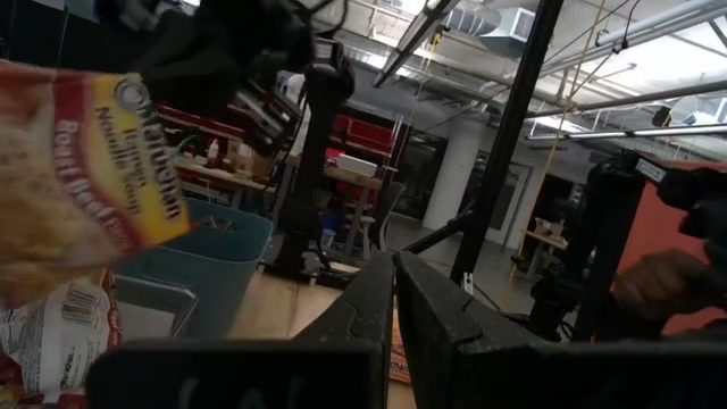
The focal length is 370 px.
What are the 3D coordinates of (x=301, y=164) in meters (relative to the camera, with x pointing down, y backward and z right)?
(-0.086, -0.728, -0.127)

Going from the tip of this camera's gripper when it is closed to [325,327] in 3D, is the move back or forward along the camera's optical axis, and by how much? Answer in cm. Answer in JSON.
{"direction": "back", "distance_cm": 4.6}

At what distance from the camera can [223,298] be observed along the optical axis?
1.356 feet

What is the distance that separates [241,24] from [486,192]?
606 millimetres

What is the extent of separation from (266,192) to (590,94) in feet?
12.563

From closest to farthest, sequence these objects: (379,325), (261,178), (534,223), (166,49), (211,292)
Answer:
(379,325)
(166,49)
(211,292)
(261,178)
(534,223)

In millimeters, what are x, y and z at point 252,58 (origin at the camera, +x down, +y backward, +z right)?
(-126, -310, -96)

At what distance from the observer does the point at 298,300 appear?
2.165 feet

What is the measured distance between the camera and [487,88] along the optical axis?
16.176 feet

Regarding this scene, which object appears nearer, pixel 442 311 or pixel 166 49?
pixel 442 311

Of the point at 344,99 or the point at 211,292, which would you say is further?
the point at 344,99

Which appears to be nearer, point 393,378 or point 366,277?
point 366,277

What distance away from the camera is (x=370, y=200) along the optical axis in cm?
327.4

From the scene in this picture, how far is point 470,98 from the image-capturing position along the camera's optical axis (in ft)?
16.472

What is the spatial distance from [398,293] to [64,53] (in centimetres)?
482.8

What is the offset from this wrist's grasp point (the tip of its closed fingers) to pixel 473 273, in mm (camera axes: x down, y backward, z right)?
(126, -707, 228)

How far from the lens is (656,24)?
2.813 metres

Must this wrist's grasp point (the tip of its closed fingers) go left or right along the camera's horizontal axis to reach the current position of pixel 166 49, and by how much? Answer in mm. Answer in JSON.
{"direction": "left", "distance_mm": 151}

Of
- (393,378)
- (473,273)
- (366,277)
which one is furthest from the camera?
(473,273)

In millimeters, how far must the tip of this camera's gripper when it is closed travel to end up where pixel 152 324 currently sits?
336

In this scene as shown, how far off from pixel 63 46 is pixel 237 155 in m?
2.154

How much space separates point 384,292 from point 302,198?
0.675 metres

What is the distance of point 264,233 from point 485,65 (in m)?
4.668

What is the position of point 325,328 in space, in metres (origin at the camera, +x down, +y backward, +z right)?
(0.021, -0.063, -0.007)

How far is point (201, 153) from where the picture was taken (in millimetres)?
3428

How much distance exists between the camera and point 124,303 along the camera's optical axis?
13.66 inches

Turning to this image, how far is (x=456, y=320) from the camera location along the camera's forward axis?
6.5cm
